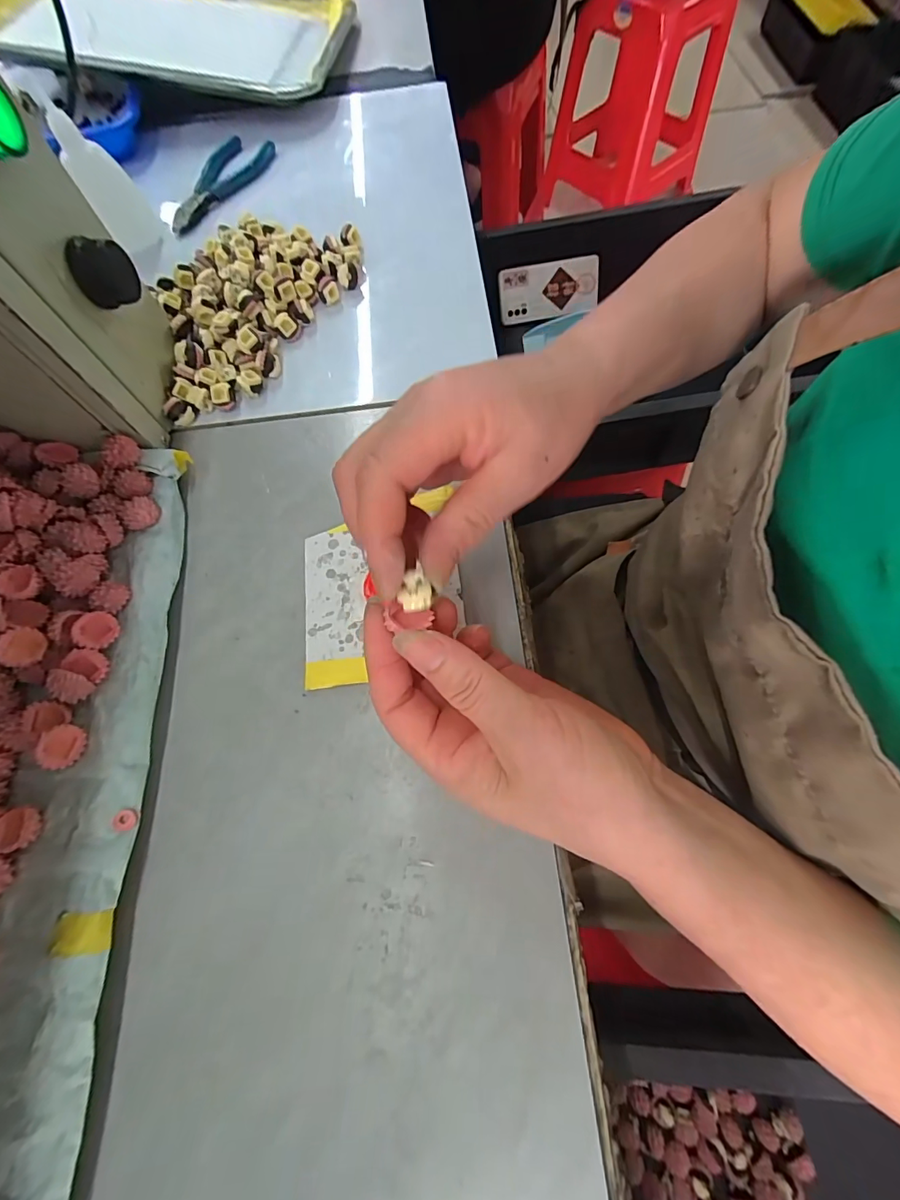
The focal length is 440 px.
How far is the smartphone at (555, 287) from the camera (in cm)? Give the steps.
Edges: (499, 299), (598, 283)
True size parallel to the image plane ≈ 16.9 cm
Apparent size = √((598 - 499)² + (299 - 283)²) = 100 px
Distance = focal length · true size / apparent size = 440 · 16.9 / 100 = 74.4 cm
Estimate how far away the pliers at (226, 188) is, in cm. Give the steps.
Edges: (171, 225), (274, 144)
True size parallel to the image plane ≈ 11.7 cm
Apparent size = √((274 - 171)² + (225 - 144)²) = 131 px
Distance = focal length · true size / apparent size = 440 · 11.7 / 131 = 39.3 cm
